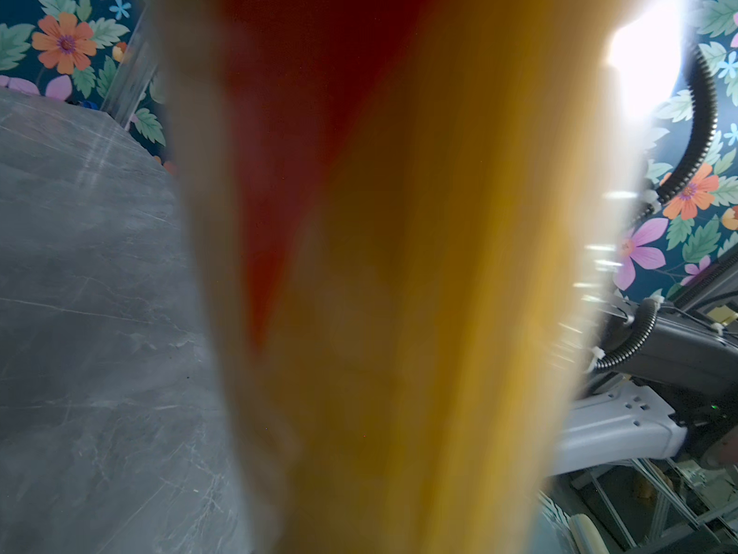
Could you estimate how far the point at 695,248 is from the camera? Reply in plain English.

The point at 695,248 appears at a camera distance of 533 mm.

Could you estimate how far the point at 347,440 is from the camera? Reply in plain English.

The point at 347,440 appears at a camera distance of 144 mm.

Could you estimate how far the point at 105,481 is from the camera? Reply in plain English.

The point at 105,481 appears at a camera distance of 228 mm.

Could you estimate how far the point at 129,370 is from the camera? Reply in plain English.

The point at 129,370 appears at a camera distance of 294 mm.

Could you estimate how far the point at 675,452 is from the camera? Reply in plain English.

The point at 675,452 appears at a camera distance of 249 mm.

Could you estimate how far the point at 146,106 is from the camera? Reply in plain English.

The point at 146,106 appears at a camera distance of 630 mm.

